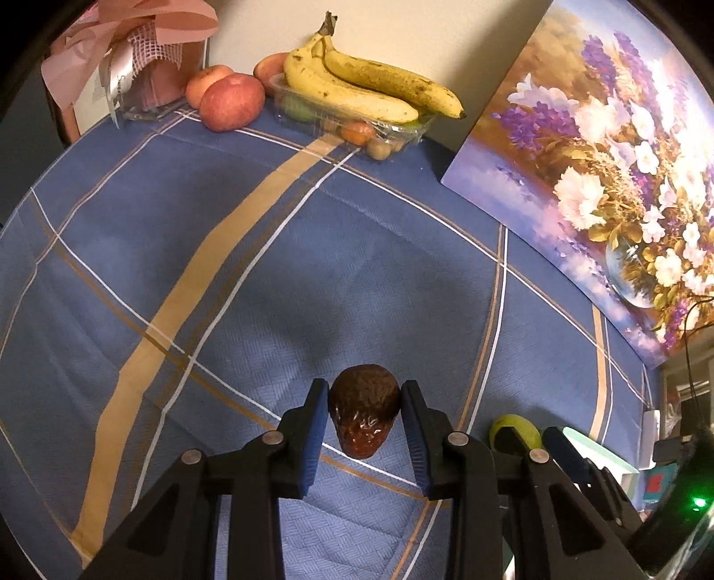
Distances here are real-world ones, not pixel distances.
Straight-line distance, the spot at pixel [456, 375] to the spot at pixel [193, 156]: 32.1 cm.
The spot at pixel [229, 347] has a depth from the camera of 16.1 cm.
The distance between the lens and the spot at pixel [494, 190] is 26.1 cm.
The straight-line distance between the spot at pixel [494, 190] and the spot at pixel [522, 173] is 4.0 cm.
Measured from the camera, the farther of the spot at pixel [144, 416] and the spot at pixel [557, 150] is the spot at pixel [557, 150].
The camera sees the spot at pixel [522, 173] at a depth of 23.3 cm.
